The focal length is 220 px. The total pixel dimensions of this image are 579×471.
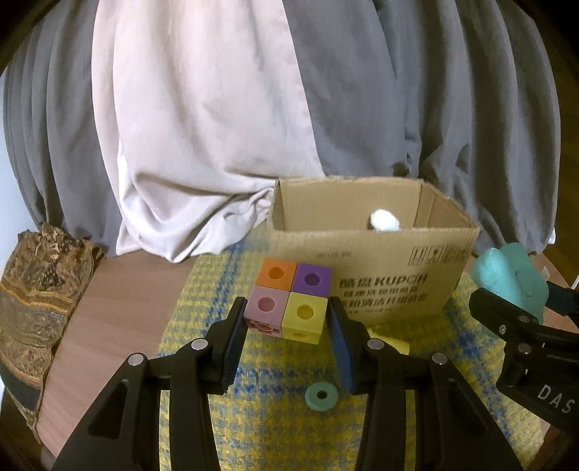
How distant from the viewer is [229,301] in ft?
1.052

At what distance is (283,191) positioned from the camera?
12.20 inches

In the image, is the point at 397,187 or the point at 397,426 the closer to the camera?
the point at 397,426

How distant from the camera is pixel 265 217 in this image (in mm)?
503

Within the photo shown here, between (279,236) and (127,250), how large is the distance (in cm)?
47.0

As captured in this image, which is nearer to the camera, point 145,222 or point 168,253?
point 145,222

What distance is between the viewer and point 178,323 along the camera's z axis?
28.7cm

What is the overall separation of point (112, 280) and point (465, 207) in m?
0.791

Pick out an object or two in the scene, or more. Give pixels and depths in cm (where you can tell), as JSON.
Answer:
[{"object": "teal cushion", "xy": [507, 275]}, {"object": "green ring", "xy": [321, 396]}, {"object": "open cardboard box", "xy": [373, 286], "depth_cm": 22.0}]

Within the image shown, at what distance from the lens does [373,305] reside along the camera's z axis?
9.46 inches

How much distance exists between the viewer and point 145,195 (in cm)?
32.7

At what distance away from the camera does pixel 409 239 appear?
0.602ft

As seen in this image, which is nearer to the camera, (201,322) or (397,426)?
(397,426)

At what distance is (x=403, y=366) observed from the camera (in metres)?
0.061

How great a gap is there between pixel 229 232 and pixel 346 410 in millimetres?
360

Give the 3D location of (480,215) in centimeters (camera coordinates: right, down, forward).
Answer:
(44.6, -7.4, 38.4)

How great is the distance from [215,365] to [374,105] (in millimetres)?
417

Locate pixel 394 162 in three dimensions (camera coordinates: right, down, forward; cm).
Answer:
(20.2, -16.4, 38.0)
